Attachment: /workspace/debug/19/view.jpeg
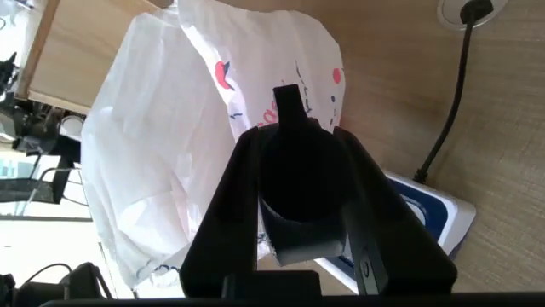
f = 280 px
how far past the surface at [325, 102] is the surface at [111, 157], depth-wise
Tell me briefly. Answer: Something like 0.06 m.
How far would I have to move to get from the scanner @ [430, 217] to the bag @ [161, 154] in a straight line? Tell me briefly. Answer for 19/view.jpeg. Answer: About 0.31 m, straight-line.
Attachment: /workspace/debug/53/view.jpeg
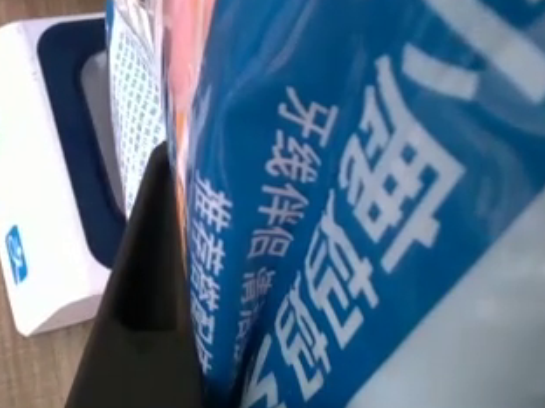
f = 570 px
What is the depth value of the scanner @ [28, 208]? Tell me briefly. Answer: Close to 0.16 m.
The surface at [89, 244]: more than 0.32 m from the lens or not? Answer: No
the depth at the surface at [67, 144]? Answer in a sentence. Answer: That's 0.15 m.
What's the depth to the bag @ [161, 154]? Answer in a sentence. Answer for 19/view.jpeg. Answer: Its depth is about 0.37 m.
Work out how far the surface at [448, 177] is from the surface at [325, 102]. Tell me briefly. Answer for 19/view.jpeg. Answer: Around 0.13 m, point to point.
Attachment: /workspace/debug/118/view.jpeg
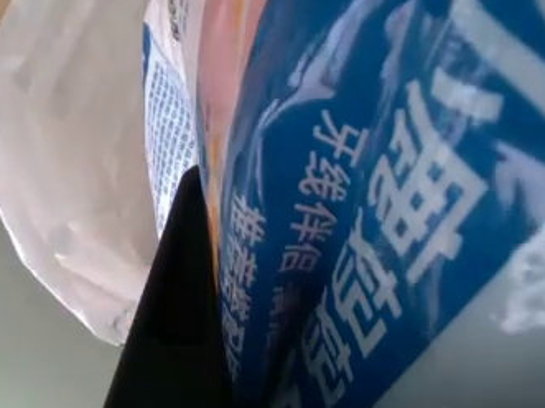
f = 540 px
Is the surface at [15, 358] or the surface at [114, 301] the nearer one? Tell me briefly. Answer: The surface at [114, 301], I think.
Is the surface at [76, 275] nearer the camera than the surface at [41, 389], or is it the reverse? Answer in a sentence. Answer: It looks like the surface at [76, 275] is nearer.
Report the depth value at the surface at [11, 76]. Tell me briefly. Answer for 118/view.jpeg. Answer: Estimated at 0.35 m.
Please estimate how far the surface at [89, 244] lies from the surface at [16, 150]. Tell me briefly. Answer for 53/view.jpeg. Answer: 0.04 m or so.
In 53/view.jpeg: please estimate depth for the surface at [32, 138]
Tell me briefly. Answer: Close to 0.15 m.
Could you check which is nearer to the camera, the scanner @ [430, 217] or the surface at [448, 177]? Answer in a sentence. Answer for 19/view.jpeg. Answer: It's the scanner @ [430, 217].
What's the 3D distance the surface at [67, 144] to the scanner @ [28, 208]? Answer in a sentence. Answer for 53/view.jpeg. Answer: I'd say 0.02 m.
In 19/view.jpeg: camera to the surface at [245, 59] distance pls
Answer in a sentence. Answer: The depth is 0.23 m.
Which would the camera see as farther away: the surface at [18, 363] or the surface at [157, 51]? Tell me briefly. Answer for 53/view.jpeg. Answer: Probably the surface at [18, 363].
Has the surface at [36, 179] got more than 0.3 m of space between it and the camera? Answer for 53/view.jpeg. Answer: No
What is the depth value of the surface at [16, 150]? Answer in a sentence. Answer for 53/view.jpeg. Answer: I'd estimate 0.16 m.
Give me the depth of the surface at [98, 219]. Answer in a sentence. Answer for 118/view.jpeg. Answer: That's 0.38 m.
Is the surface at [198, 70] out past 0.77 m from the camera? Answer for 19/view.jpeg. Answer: No
